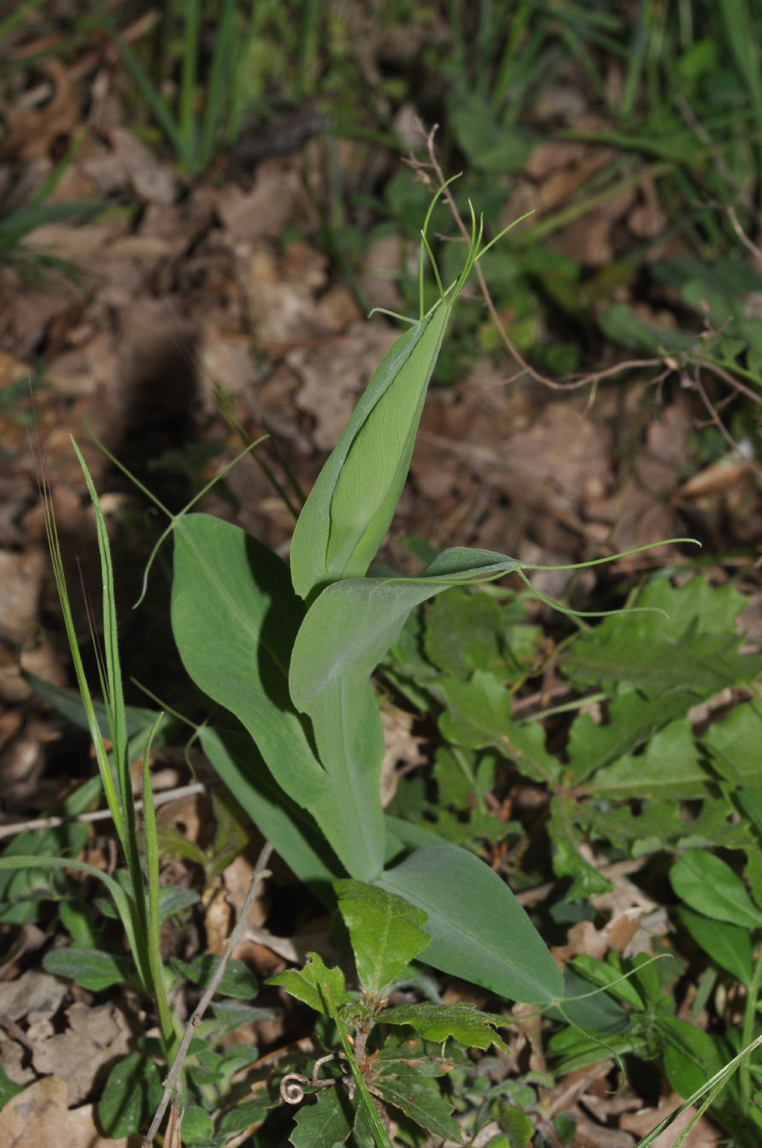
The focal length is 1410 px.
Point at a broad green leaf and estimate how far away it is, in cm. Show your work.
Location: (248, 652)
Edge pixels: (190, 514), (348, 866)
Apparent size = √((348 − 190)² + (866 − 514)²) = 386 px
Actual size ≈ 8.8 cm
Depth = focal length × actual size / apparent size = 1410 × 8.8 / 386 = 32.1 cm
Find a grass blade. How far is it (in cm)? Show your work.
Location: (154, 899)
Edge pixels: (158, 715), (167, 1050)
Apparent size = √((167 − 158)² + (1050 − 715)²) = 335 px
Actual size ≈ 7.4 cm
Depth = focal length × actual size / apparent size = 1410 × 7.4 / 335 = 31.1 cm
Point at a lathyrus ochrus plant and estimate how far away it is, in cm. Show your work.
Location: (333, 666)
Edge pixels: (425, 959), (431, 207)
Apparent size = √((431 − 425)² + (959 − 207)²) = 752 px
Actual size ≈ 16.8 cm
Depth = focal length × actual size / apparent size = 1410 × 16.8 / 752 = 31.5 cm
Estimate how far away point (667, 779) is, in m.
0.379
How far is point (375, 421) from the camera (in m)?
0.274
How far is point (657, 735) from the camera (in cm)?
38.0
